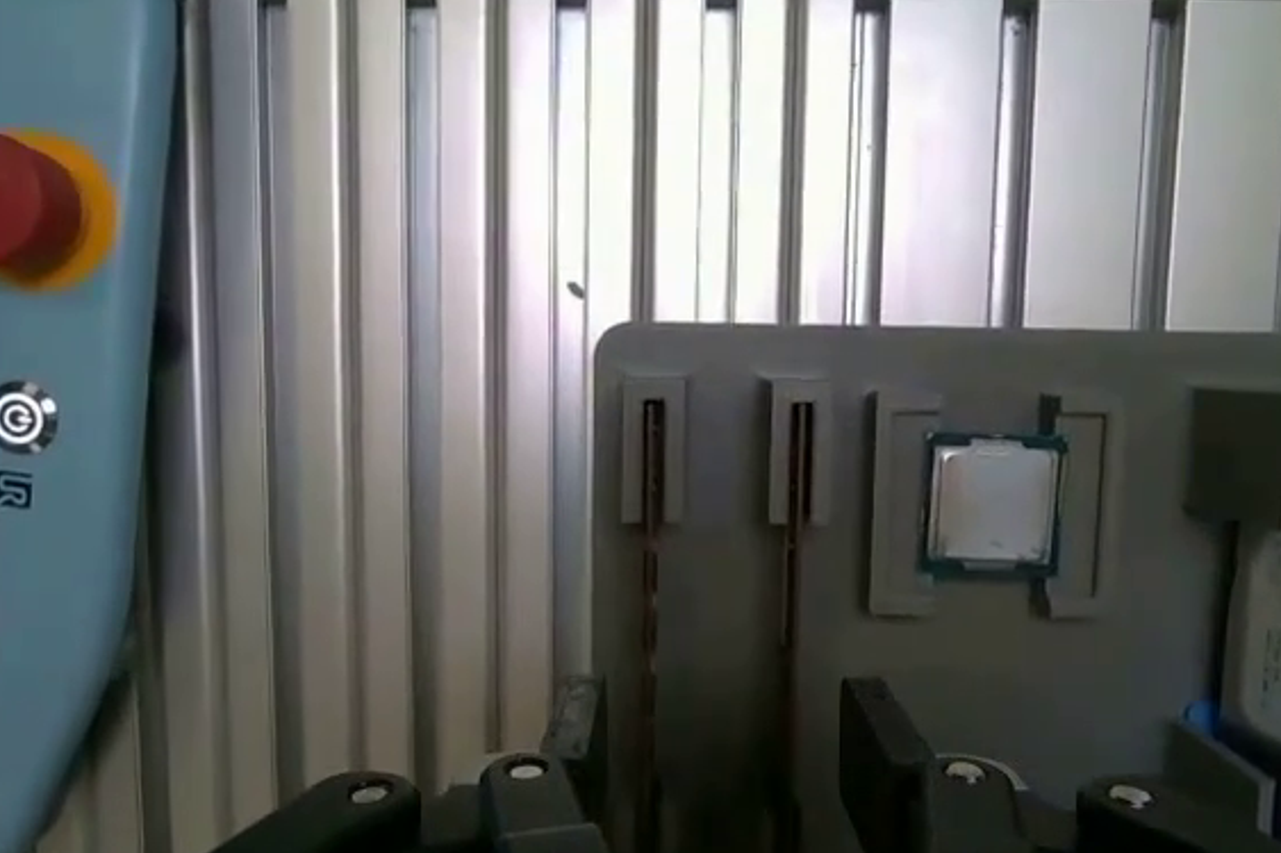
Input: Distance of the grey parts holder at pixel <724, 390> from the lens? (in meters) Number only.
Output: 0.236
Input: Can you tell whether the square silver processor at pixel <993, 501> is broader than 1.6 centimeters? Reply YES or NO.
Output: YES
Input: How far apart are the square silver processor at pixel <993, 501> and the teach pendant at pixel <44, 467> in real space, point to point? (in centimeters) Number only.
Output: 23.5
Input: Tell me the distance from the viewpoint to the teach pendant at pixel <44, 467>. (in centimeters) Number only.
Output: 21.6
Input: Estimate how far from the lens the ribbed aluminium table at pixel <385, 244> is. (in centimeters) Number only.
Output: 24.3
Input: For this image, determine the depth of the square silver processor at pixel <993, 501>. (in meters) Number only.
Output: 0.230
